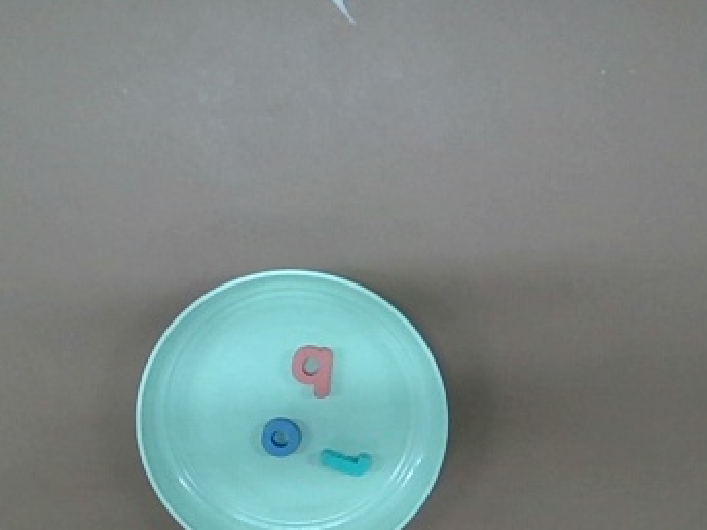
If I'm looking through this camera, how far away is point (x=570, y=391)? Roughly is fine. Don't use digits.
Fifty-three centimetres.
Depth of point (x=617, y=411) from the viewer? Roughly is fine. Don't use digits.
Fifty-four centimetres.
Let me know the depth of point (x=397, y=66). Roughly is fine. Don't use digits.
Fifty centimetres.
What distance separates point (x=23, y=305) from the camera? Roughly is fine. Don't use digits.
Fifty-two centimetres.
